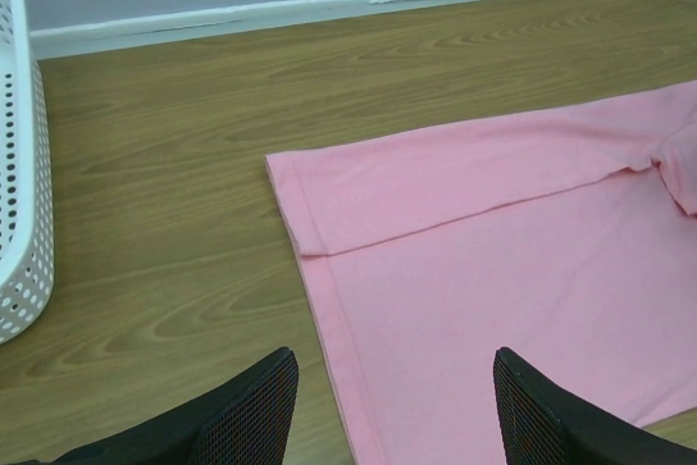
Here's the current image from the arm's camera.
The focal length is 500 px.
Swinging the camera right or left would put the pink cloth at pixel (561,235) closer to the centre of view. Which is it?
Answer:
Right
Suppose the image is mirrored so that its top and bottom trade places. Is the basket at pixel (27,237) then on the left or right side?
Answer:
Left
